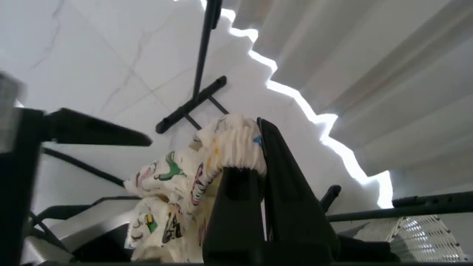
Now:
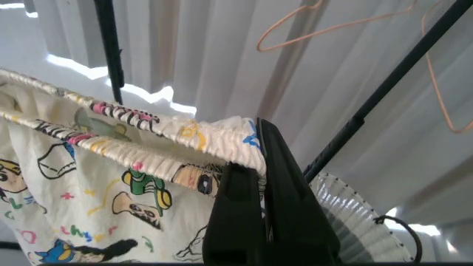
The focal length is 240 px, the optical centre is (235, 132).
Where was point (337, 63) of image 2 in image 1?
out of view
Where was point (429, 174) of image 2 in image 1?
out of view
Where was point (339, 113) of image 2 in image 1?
[467, 133]
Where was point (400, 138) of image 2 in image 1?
out of view
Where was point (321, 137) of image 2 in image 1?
[421, 149]
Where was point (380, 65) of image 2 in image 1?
out of view
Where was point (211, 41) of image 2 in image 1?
out of view
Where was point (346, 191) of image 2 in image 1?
[445, 237]
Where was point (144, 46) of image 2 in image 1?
out of view
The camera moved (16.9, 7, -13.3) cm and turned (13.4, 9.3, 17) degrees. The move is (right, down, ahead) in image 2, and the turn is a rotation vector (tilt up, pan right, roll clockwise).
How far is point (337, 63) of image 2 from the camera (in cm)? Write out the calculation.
In image 1: out of view, so can't triangulate
Estimated depth ~ 86.6 cm
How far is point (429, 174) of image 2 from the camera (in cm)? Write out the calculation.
In image 1: out of view, so can't triangulate
Estimated depth ~ 106.8 cm
